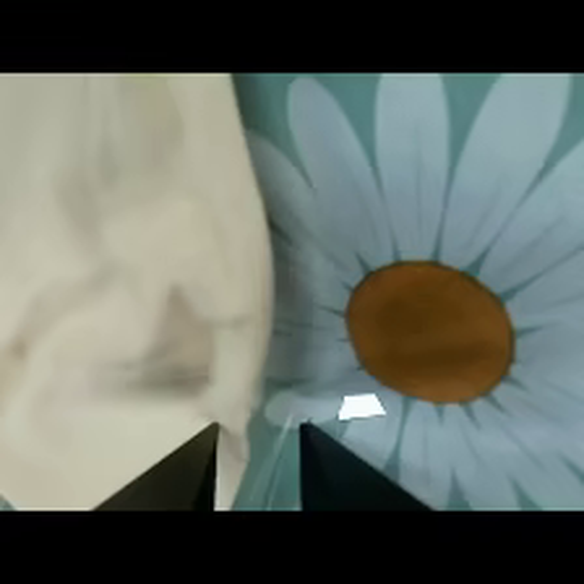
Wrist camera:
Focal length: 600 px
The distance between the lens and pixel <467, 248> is 12 cm.
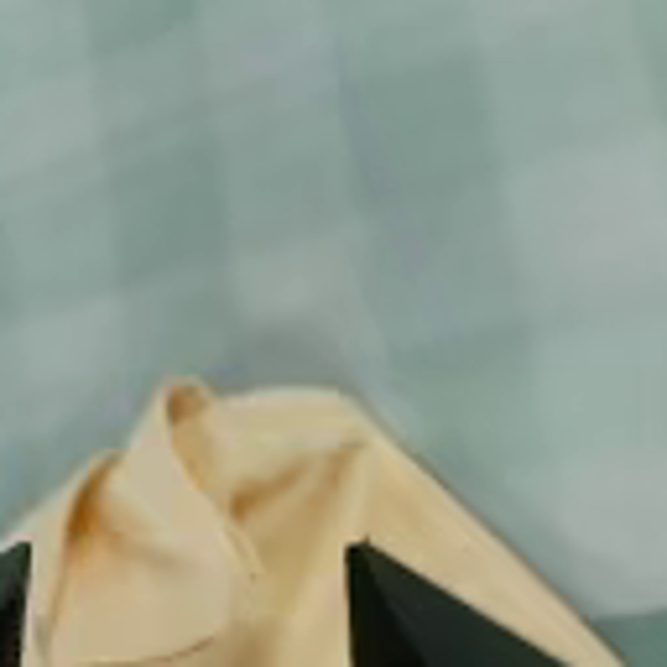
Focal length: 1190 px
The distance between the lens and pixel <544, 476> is 30 cm.
